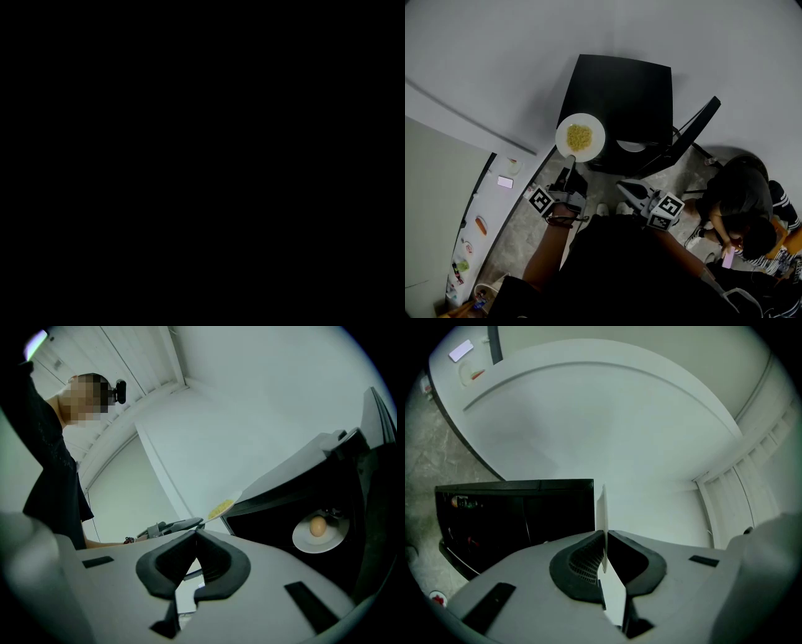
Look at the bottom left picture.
Of the spot at pixel x=167, y=401 and the spot at pixel x=210, y=468, is the latter farther from the camera? Return a boolean. -> false
depth of the spot at pixel x=130, y=516
Measure in inches. -> 41.1
Estimate the distance from the camera to the spot at pixel x=156, y=402. Measure in inches. -> 44.1
What's the length of the vector from the spot at pixel x=167, y=401 to the spot at pixel x=192, y=397? Measure in inches. -> 15.4
camera to the spot at pixel x=192, y=397 distance pls
Measure in inches. -> 40.0
Please report the distance between the lens and the spot at pixel x=148, y=517. Measure in inches. -> 39.6
How far apart, point to point, are the spot at pixel x=130, y=516 and the spot at pixel x=210, y=468? Measure in inches. -> 46.3
